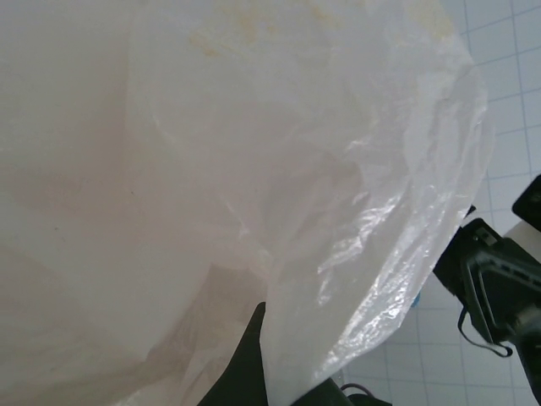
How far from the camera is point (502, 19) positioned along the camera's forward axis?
621 millimetres

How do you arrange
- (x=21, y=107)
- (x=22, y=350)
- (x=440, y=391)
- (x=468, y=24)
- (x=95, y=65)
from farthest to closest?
1. (x=440, y=391)
2. (x=468, y=24)
3. (x=95, y=65)
4. (x=21, y=107)
5. (x=22, y=350)

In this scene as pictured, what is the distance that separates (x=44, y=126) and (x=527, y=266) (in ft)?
1.14

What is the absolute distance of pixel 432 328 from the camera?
73.4cm

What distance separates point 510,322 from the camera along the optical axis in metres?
0.23

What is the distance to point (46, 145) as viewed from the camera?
225 millimetres

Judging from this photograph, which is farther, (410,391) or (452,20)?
(410,391)

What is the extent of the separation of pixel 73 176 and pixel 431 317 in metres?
0.76

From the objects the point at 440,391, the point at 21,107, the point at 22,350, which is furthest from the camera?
the point at 440,391

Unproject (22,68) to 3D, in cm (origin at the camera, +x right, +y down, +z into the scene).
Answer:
(-16.8, -9.3, 22.3)

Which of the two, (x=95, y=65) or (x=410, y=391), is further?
(x=410, y=391)

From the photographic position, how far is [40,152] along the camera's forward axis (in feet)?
0.72

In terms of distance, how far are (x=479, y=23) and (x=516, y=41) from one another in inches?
2.94

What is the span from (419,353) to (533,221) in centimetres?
58.8

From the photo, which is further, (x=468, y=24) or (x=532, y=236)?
(x=468, y=24)

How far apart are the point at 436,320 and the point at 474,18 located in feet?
2.06

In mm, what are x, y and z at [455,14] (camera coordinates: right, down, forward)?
(368, -375, 648)

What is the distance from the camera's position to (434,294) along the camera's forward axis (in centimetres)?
72.2

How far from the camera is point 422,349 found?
0.75 meters

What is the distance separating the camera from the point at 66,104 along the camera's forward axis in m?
0.24

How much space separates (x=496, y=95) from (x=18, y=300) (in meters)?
0.79

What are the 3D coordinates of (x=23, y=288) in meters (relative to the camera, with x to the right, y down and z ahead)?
(-0.147, 0.050, 0.195)

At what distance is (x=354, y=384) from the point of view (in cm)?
79.4
